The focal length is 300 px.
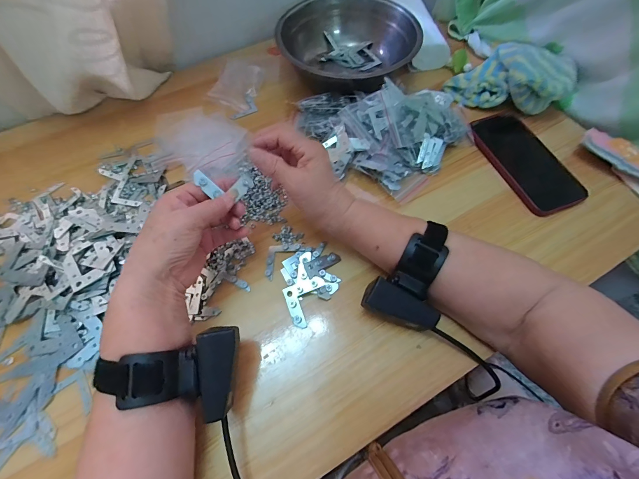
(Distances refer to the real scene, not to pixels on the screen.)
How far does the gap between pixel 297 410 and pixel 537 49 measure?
0.587 m

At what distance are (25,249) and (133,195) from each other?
0.134 meters

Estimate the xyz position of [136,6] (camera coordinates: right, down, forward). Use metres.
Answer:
(-0.249, -0.317, 0.410)

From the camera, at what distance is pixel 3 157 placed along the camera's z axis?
0.434 meters

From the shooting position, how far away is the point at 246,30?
54.8 cm

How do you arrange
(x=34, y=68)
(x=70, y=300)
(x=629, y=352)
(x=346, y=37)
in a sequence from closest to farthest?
(x=629, y=352)
(x=70, y=300)
(x=34, y=68)
(x=346, y=37)

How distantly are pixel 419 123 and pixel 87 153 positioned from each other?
0.474 metres

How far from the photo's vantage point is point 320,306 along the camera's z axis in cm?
32.7

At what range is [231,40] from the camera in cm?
54.6

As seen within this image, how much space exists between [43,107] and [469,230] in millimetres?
615

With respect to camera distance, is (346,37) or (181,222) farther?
(346,37)

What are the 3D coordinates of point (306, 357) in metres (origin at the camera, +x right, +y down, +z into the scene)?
(-0.013, 0.118, 0.302)

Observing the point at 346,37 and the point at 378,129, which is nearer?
the point at 378,129

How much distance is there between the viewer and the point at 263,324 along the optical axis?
0.319 metres

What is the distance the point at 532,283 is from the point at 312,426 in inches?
9.09

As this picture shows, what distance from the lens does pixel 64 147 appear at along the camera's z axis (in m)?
0.447

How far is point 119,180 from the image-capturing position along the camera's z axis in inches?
16.16

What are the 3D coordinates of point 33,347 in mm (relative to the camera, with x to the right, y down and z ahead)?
(-296, 111, 312)

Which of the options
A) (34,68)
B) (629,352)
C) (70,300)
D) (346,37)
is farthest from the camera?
(346,37)

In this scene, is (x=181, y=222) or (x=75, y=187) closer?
(x=181, y=222)

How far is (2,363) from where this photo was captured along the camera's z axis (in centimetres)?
30.8

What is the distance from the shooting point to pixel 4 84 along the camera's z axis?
1.297 ft

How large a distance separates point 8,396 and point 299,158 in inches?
14.39
